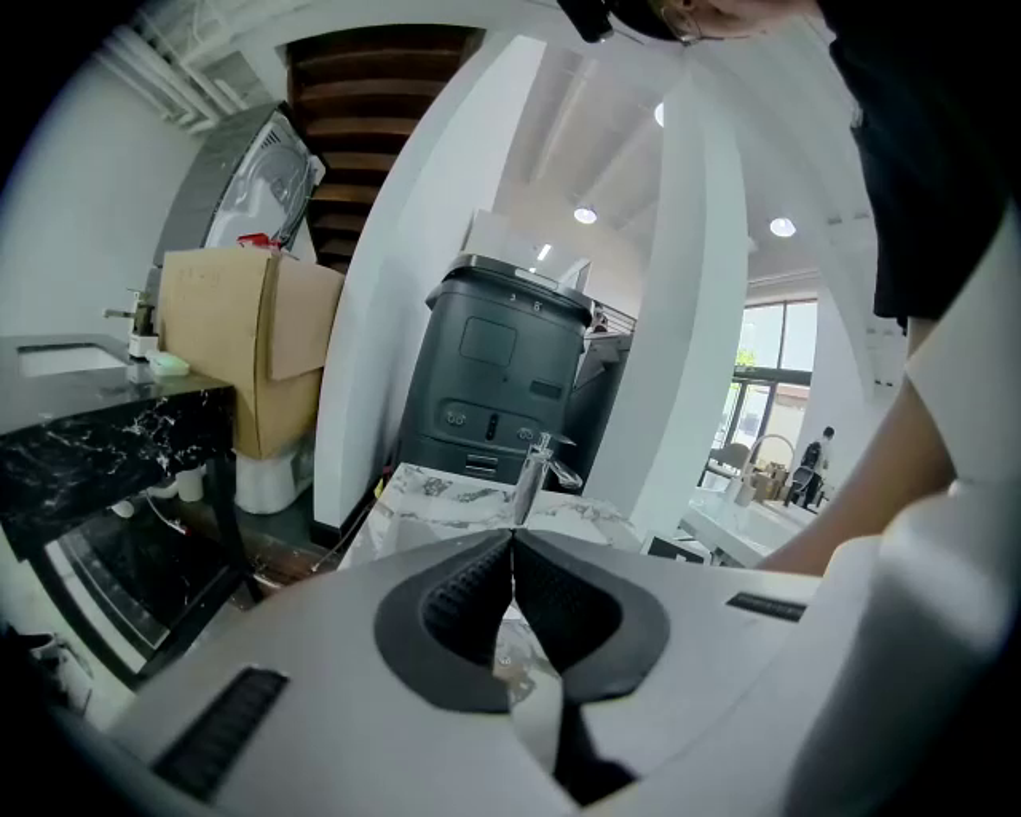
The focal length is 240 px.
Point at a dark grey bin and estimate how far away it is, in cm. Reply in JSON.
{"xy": [503, 375], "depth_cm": 72.9}
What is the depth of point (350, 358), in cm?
56.9
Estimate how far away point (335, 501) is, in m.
0.632
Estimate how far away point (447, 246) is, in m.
1.146
